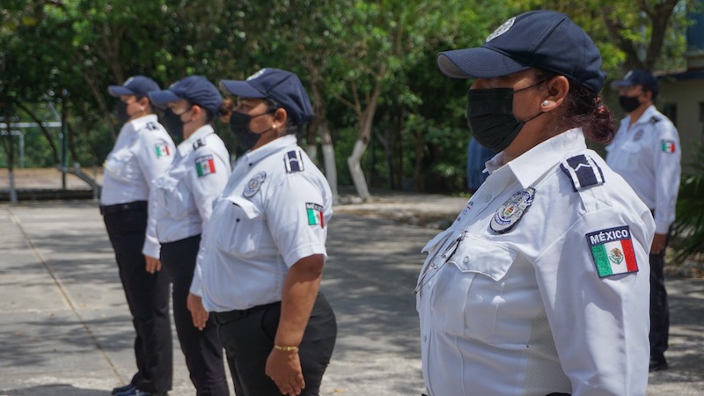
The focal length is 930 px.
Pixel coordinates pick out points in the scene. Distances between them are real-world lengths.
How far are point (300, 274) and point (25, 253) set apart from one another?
946 cm

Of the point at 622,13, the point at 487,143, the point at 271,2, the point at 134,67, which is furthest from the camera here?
the point at 134,67

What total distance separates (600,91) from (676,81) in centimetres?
1914

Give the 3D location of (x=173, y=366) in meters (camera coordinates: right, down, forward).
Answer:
(-1.23, 1.16, 6.46)

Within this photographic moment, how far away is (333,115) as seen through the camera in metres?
23.0

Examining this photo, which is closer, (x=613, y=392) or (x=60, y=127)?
(x=613, y=392)

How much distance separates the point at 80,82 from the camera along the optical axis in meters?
19.7

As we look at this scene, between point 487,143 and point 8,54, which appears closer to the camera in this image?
point 487,143

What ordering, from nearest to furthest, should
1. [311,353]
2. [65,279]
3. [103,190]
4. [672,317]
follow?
[311,353], [103,190], [672,317], [65,279]

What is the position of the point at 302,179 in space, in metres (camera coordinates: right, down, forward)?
(-0.19, -0.07, 3.56)

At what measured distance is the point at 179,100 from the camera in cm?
511

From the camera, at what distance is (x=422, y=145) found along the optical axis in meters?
22.5

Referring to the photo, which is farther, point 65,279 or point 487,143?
point 65,279

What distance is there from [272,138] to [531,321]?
210 centimetres

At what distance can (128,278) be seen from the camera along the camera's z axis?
5.58 metres

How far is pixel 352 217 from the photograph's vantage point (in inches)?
658

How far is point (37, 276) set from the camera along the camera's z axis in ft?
33.3

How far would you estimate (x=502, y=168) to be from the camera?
2082 mm

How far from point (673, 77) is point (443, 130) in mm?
5058

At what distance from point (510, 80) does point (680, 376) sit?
4.54m

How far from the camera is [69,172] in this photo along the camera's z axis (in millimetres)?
20562

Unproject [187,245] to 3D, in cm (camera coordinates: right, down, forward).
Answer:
(-85, 24, 483)

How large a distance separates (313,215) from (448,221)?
11.8 meters
